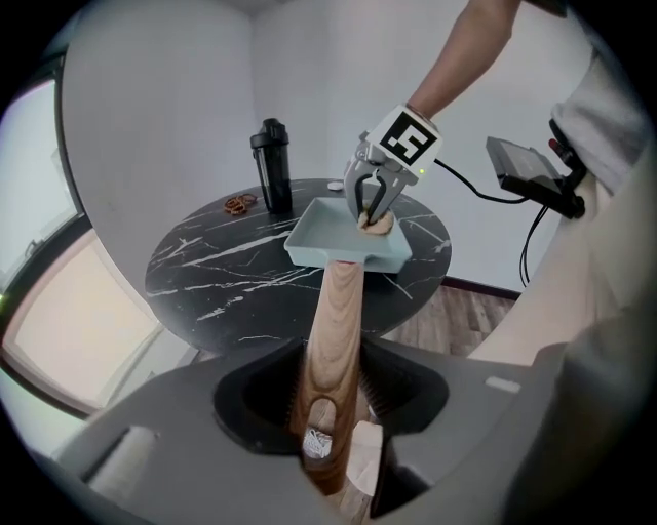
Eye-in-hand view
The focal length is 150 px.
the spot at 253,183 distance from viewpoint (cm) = 91
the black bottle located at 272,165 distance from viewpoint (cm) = 31
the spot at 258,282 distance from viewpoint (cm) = 20
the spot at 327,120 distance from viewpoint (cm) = 67
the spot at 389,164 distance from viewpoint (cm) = 19
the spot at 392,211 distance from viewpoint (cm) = 37
